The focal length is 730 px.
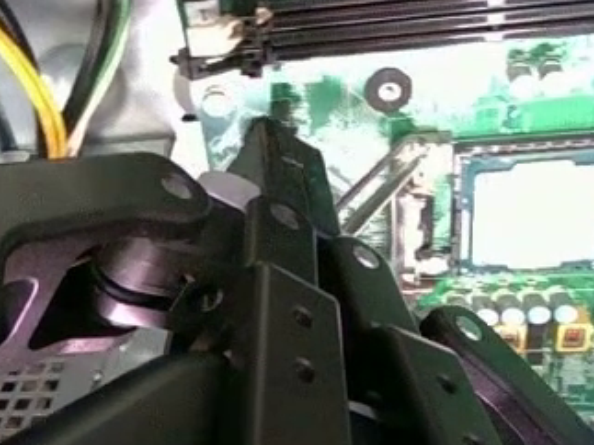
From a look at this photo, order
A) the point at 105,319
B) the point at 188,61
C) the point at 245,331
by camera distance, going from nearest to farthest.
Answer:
1. the point at 245,331
2. the point at 105,319
3. the point at 188,61

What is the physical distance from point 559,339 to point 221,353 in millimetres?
156

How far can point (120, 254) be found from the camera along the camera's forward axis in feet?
0.360

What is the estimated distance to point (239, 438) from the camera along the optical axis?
0.237 feet

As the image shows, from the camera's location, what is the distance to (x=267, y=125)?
163mm

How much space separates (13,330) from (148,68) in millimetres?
111

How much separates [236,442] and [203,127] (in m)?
0.130

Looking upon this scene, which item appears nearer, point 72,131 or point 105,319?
point 105,319

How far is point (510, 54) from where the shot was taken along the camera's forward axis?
0.587 feet

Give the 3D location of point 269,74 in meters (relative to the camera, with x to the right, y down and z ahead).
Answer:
(-0.007, -0.037, 0.183)

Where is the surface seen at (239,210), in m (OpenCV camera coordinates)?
(-0.010, -0.002, 0.129)

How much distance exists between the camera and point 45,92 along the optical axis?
0.510ft

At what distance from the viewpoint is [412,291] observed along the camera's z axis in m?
0.221

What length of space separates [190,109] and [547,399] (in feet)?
0.398

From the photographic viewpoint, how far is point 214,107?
186 millimetres

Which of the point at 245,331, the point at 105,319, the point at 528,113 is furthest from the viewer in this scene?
the point at 528,113

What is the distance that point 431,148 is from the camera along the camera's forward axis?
0.192 meters

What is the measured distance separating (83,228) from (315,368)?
0.036 metres

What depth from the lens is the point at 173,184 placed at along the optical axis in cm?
11.6

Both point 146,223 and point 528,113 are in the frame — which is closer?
point 146,223

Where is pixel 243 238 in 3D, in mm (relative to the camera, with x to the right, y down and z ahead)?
(-9, 3, 119)

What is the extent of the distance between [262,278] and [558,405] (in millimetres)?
52
